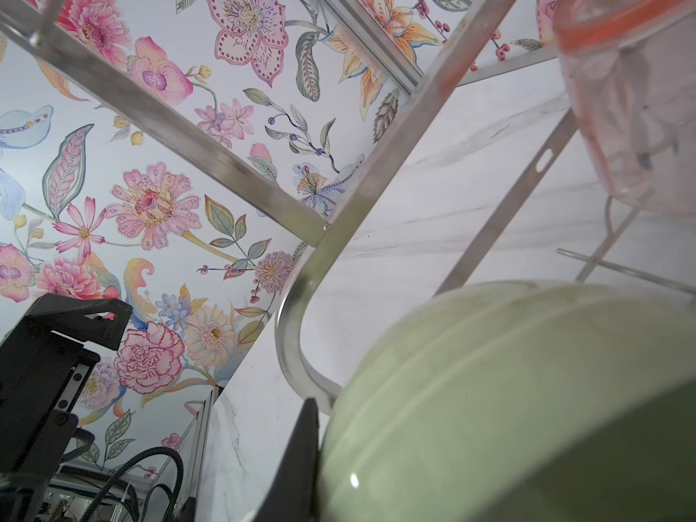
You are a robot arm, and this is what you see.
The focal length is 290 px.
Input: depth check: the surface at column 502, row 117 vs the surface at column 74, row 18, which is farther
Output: The more distant is the surface at column 74, row 18.
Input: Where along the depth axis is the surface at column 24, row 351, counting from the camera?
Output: Approximately 20.5 centimeters.
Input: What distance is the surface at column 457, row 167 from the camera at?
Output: Approximately 34.2 centimeters.
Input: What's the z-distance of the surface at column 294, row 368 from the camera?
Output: The surface at column 294, row 368 sits about 15.0 centimeters away.
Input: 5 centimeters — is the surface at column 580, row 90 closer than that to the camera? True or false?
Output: False
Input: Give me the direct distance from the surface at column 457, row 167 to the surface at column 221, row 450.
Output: About 52.6 centimeters apart.
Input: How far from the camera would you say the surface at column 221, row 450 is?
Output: I'd estimate 47.3 centimeters.
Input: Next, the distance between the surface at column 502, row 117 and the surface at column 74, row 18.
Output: roughly 61.6 centimeters
